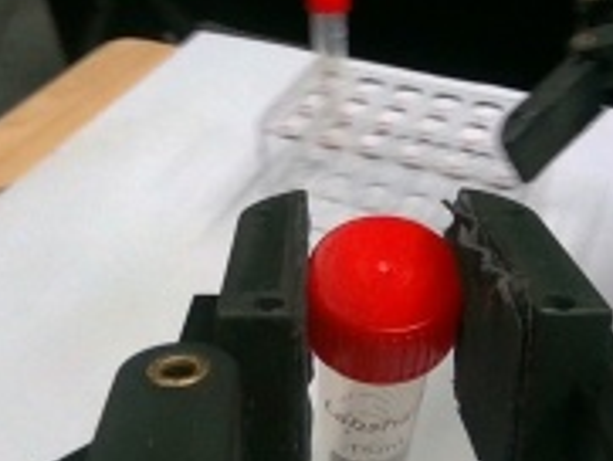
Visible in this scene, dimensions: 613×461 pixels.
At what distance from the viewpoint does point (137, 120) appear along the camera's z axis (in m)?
0.560

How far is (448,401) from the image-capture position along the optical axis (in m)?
0.352

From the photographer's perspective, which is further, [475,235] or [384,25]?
[384,25]

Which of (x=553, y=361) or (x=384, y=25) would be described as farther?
(x=384, y=25)

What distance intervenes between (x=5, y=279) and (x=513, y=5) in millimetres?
851

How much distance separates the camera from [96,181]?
0.503 metres

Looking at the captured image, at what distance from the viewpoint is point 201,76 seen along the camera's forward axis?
0.604 m

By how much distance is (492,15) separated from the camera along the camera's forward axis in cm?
107.7

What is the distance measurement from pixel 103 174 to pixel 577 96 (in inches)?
13.87

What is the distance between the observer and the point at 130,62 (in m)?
0.667

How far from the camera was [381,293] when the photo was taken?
3.51 inches

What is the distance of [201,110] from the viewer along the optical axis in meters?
0.565

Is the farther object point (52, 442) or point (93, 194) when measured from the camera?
point (93, 194)

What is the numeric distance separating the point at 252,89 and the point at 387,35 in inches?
27.57

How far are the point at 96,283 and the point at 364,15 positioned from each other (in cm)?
92.4

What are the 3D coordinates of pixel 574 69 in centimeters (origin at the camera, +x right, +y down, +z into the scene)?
(8.9, -5.4, 24.4)

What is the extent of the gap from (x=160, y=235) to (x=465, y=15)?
0.798 meters

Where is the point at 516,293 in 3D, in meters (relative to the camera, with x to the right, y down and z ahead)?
(0.021, 0.006, 0.075)

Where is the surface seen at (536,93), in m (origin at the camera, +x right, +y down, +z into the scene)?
(0.077, -0.046, 0.245)

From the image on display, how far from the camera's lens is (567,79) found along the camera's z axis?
242 millimetres

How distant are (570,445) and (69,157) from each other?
0.497m

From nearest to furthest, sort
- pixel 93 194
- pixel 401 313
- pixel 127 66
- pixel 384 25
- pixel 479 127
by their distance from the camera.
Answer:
pixel 401 313, pixel 479 127, pixel 93 194, pixel 127 66, pixel 384 25

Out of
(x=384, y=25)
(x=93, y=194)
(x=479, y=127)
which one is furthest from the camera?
(x=384, y=25)
